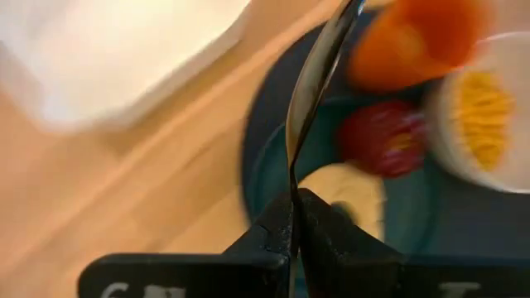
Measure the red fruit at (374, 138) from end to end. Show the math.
True size ≈ 6.9 cm
Opposite edges: (338, 138), (423, 138)
Size in the image = 423 - 338 = 85 px
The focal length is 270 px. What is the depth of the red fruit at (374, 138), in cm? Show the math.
Distance = focal length * true size / size in the image = 270 * 6.9 / 85 = 21.9 cm
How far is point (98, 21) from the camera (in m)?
0.26
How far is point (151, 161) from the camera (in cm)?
26.7
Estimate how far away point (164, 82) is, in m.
0.22
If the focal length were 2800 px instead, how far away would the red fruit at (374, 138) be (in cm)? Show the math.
Distance = focal length * true size / size in the image = 2800 * 6.9 / 85 = 227.3 cm
